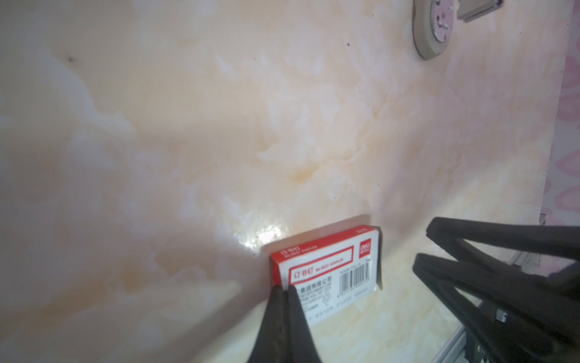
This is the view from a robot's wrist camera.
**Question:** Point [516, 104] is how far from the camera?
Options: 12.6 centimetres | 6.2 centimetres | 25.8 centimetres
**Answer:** 25.8 centimetres

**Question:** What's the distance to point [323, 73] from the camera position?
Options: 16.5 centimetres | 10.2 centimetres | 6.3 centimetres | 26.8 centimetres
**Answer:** 10.2 centimetres

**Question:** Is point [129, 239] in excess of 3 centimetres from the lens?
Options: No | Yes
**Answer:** Yes

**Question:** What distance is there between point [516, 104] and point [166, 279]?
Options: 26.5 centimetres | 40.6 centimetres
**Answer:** 40.6 centimetres

